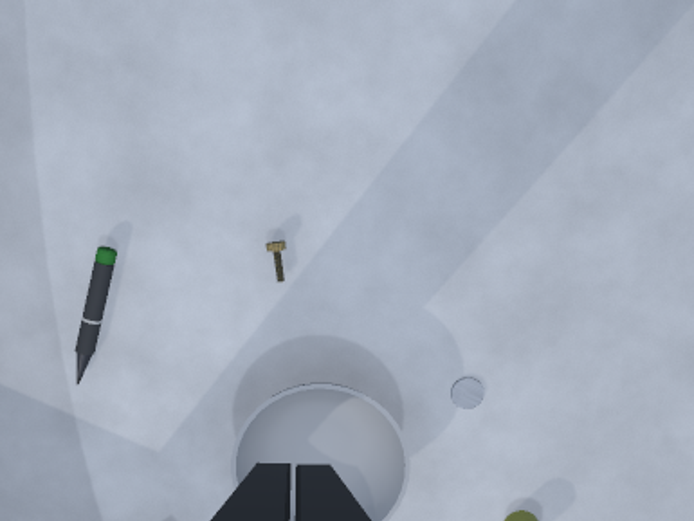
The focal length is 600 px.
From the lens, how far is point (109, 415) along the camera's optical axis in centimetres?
38.2

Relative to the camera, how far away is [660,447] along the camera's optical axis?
41.2 centimetres

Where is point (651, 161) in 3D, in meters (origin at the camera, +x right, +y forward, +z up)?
(0.181, 0.382, 0.059)

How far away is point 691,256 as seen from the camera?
1.289ft

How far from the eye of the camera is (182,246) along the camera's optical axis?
14.51 inches

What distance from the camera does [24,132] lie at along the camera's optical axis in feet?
1.151

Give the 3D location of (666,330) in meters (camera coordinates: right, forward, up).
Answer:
(0.201, 0.399, -0.045)

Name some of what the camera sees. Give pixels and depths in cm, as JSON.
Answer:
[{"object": "bolt", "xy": [278, 264], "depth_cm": 36.7}, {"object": "bowl", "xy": [328, 440], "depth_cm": 39.1}, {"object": "marker", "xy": [94, 309], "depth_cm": 35.9}, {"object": "coin", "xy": [467, 393], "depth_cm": 39.5}]

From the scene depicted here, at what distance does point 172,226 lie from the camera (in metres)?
0.366

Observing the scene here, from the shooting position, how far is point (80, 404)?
0.379 meters

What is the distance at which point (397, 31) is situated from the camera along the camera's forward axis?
35.9cm
